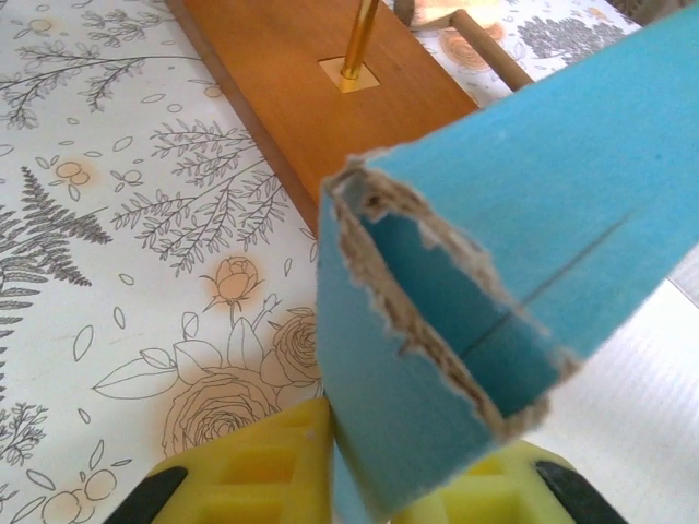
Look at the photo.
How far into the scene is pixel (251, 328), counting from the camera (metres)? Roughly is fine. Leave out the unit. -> 0.16
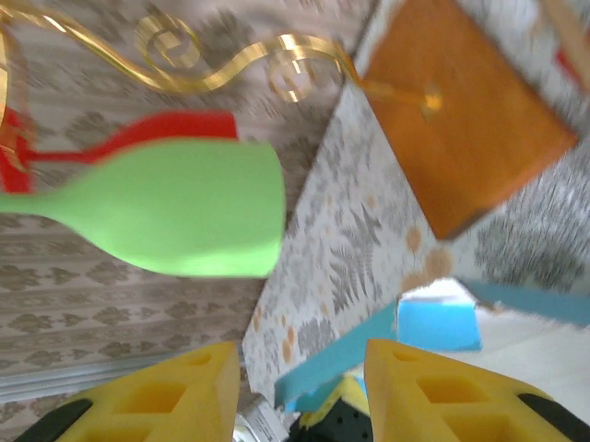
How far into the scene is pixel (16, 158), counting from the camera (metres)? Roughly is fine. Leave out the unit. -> 0.25
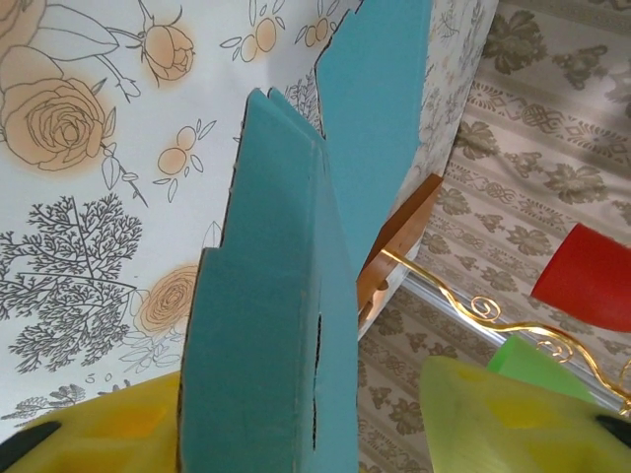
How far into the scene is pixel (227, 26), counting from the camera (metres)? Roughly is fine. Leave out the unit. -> 0.13
